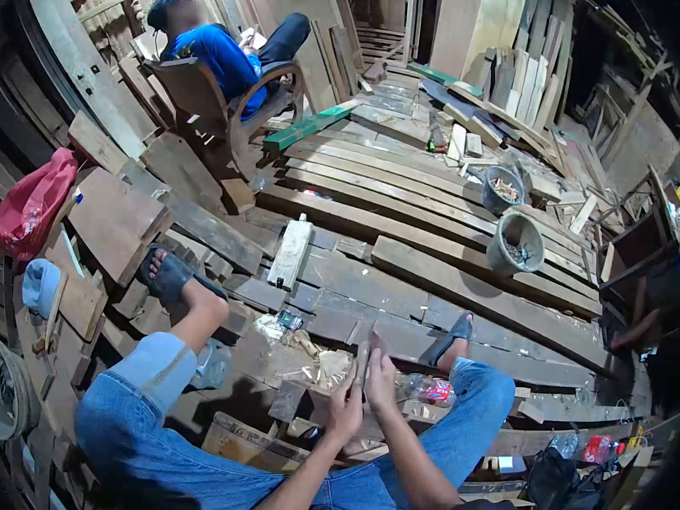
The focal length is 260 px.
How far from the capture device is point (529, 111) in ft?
5.022

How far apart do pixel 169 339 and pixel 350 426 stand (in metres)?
0.367

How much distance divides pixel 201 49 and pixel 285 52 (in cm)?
44.3

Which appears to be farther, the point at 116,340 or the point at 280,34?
the point at 280,34

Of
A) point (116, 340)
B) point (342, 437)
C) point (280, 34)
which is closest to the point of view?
point (342, 437)

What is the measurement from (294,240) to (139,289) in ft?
2.427

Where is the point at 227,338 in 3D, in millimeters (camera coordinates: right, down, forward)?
(-472, 356, 995)

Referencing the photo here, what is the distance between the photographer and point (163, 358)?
0.338 meters

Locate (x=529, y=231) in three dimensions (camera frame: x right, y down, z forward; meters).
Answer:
(0.894, -0.106, 0.987)

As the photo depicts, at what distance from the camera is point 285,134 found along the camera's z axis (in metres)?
1.286

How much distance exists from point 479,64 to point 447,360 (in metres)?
2.339

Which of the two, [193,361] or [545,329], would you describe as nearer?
[193,361]

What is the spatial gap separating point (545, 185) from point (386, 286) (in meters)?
1.316

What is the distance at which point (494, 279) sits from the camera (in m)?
1.096

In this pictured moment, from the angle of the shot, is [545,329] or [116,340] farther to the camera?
[545,329]

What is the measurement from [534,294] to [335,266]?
42.44 inches

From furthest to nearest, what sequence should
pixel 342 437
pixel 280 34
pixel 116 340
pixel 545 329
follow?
pixel 545 329, pixel 280 34, pixel 116 340, pixel 342 437

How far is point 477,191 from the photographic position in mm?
1288

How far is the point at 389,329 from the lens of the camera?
1.018m

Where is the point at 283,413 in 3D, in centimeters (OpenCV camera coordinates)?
(-11.6, 34.5, 48.4)

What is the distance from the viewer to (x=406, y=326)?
1.066 m

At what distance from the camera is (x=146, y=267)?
0.514 metres

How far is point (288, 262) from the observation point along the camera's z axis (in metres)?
1.118
